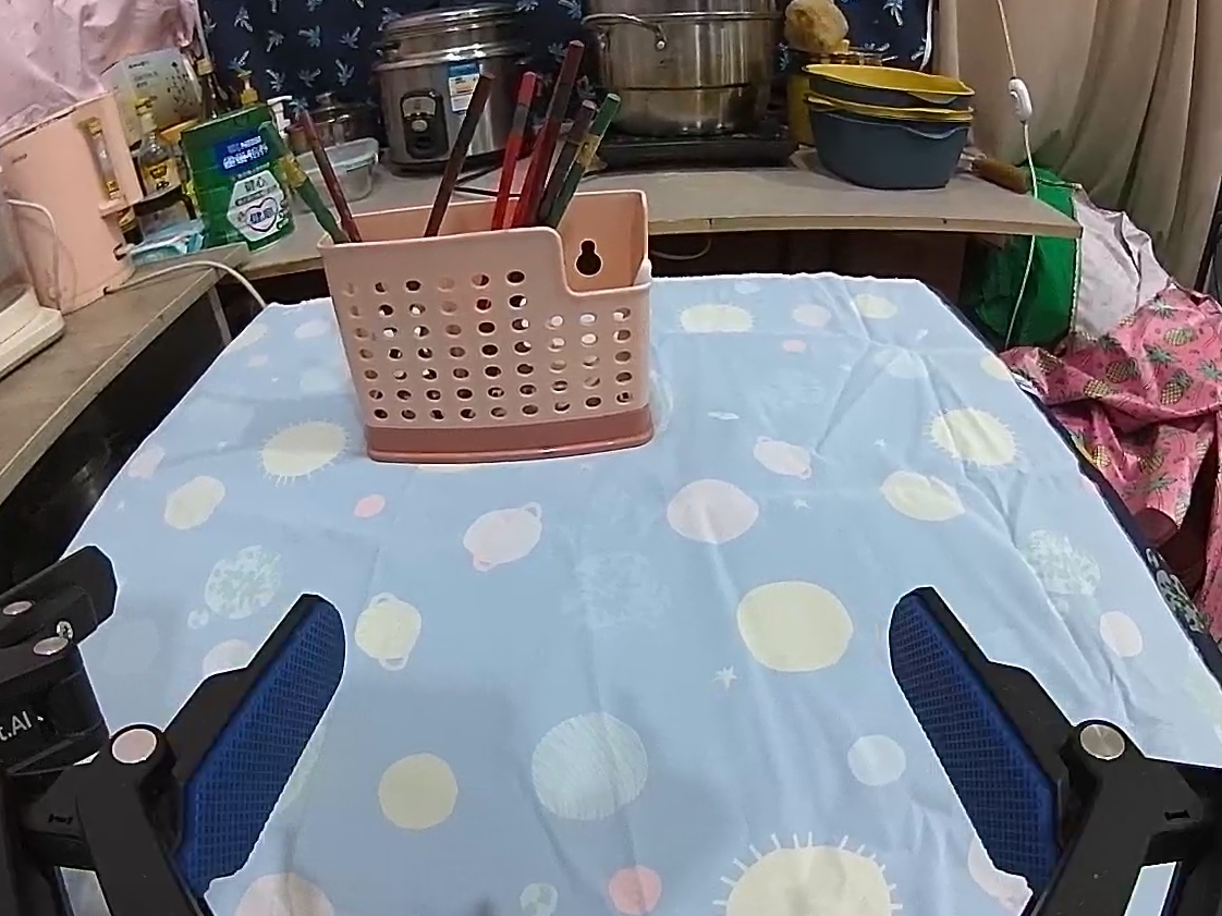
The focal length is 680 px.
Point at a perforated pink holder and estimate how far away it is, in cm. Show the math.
Location: (489, 346)
Opposite edges: (342, 338), (648, 320)
Size in pixels = sqrt((648 - 342)^2 + (338 - 320)^2) = 307 px
Actual size ≈ 17.8 cm
Distance = focal length * actual size / size in pixels = 680 * 17.8 / 307 = 39.4 cm
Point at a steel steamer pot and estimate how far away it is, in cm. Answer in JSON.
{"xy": [682, 17], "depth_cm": 75.9}
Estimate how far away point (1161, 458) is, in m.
0.628
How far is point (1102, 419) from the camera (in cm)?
73.9
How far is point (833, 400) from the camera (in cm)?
44.0
